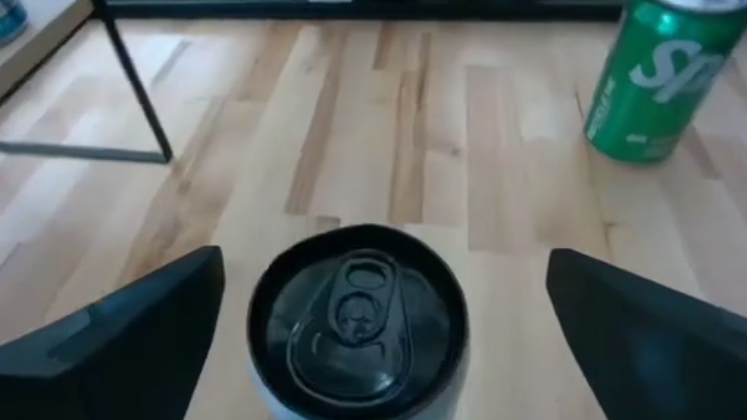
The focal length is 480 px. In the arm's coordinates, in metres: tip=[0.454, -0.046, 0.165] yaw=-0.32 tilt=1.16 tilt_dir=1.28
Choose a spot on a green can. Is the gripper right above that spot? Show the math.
Green can: pixel (684, 24)
Where the gripper would land: (387, 301)
Gap right in the image ≈ 0.181 m
Gap up in the image ≈ 0.194 m
Image right, in the arm's axes = (cos(yaw), sin(yaw)) = (cos(-0.32), sin(-0.32)) = (0.949, -0.315)
Image up, in the arm's axes = (-sin(yaw), cos(yaw)) = (0.315, 0.949)
Move = gap right · image right + gap up · image up = 0.181 · (0.949, -0.315) + 0.194 · (0.315, 0.949) = (0.233, 0.127) m
New position = tip + move = (0.454, -0.046) + (0.233, 0.127) = (0.687, 0.081) m
Length of the move = √(0.233² + 0.127²) = 0.265 m
Lined up (within 0.02 m)? 0.265 ≥ 0.02, so no
